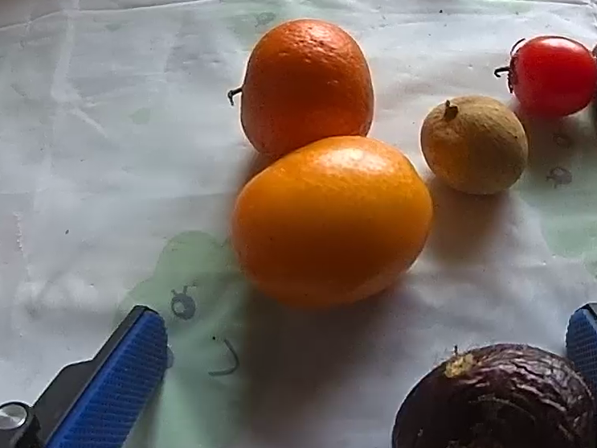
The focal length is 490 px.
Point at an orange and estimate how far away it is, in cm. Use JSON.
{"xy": [330, 221], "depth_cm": 9.4}
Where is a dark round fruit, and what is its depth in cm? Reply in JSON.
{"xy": [496, 439], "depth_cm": 7.6}
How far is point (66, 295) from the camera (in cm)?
11.5
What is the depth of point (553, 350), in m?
0.11
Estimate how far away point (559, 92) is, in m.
0.14
